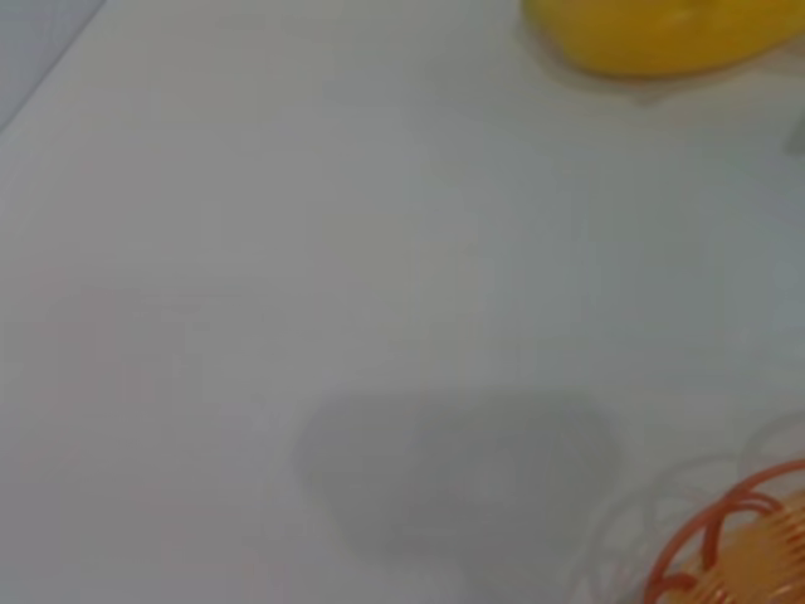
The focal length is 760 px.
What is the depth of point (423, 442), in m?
0.272
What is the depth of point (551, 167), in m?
0.335
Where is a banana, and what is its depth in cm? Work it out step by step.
Location: (640, 32)
Endpoints: (550, 39), (791, 39)
Apparent size = 791 - 550 = 241 px
Real size ~ 10.6 cm
Depth = focal length * real size / apparent size = 760 * 10.6 / 241 = 33.4 cm
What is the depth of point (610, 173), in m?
0.328
